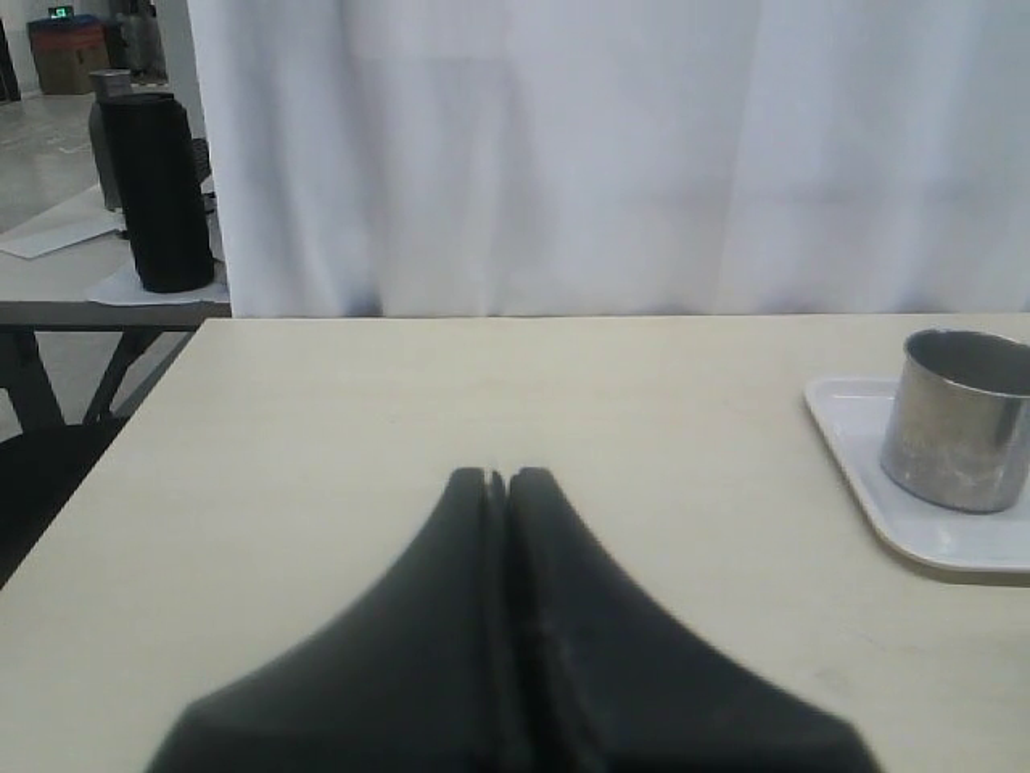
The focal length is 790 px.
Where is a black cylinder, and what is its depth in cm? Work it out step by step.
Pixel: (155, 192)
Edge pixels: (138, 92), (181, 290)
Size in the image = √((181 − 138)² + (290 − 92)²) = 203 px
Actual size ≈ 18.4 cm
Distance from the camera = focal length × actual size ÷ size in the image = 790 × 18.4 ÷ 203 = 71.6 cm
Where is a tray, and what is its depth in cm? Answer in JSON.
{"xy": [902, 533], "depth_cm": 43.9}
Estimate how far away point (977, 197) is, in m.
0.657
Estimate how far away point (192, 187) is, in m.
0.758
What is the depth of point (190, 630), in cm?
37.9
